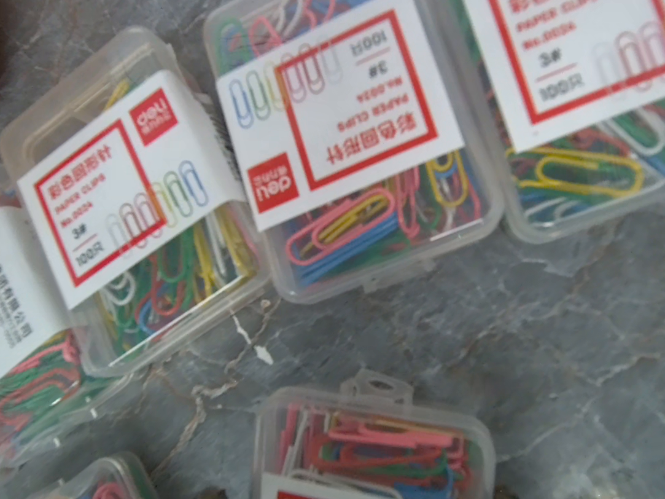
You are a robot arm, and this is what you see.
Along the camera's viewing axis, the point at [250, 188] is 3.7 inches out.
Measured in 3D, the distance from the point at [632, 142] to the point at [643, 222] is 1.1 inches.
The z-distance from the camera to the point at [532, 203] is 3.3 inches.
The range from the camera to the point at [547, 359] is 3.9 inches.
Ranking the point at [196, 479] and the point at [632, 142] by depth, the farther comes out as the point at [196, 479].
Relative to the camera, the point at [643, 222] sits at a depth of 3.8 inches.
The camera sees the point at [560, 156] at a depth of 3.2 inches.
